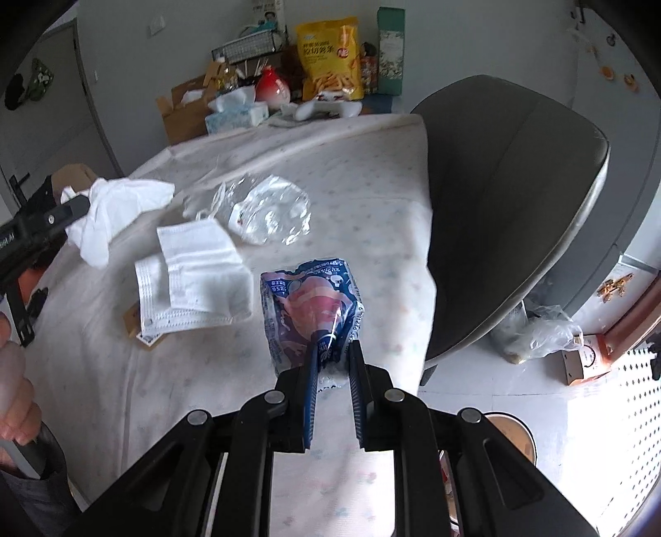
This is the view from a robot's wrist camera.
Camera distance of the small brown card at (136, 326)?
~0.151 meters
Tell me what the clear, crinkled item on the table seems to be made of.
Thin transparent plastic
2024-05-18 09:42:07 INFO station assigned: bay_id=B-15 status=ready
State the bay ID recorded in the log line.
B-15
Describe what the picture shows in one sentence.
A black gripper reaches for a blue and pink snack packet on a cluttered table with a pale cover, with a dark grey chair to the right.
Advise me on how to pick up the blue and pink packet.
Grip it gently to avoid crushing it.
